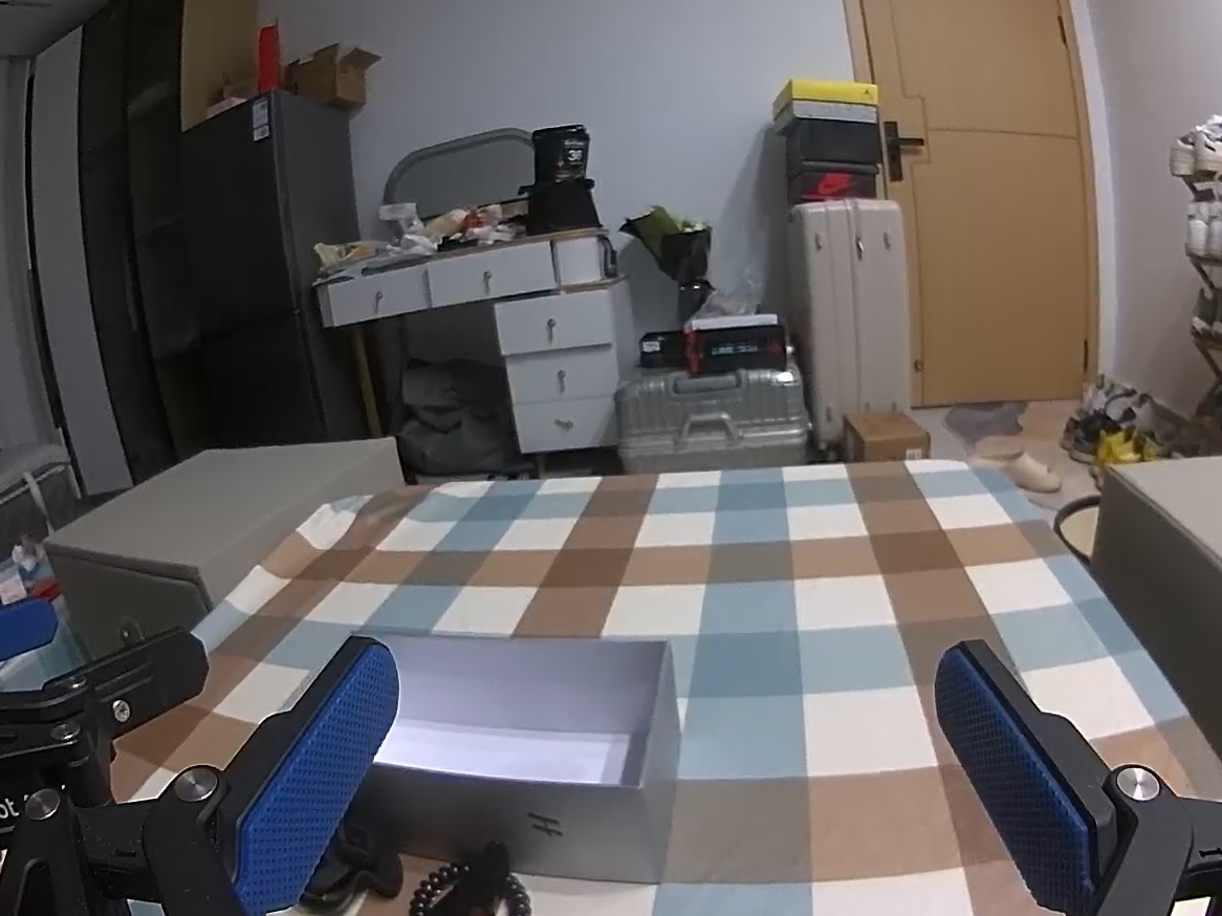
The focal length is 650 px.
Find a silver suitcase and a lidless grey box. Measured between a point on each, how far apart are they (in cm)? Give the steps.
Silver suitcase: at (678, 420), depth ≈ 159.3 cm
Lidless grey box: at (538, 746), depth ≈ 31.1 cm
Difference across the image ≈ 25.6 cm
Depth difference = 159.3 - 31.1 = 128.2 cm
Straight-line distance = sqrt(difference across the image^2 + depth difference^2) = sqrt(25.6^2 + 128.2^2) = 130.7 cm
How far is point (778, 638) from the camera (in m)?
0.388
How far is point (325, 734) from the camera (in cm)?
8.1
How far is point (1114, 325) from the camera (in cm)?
201.3
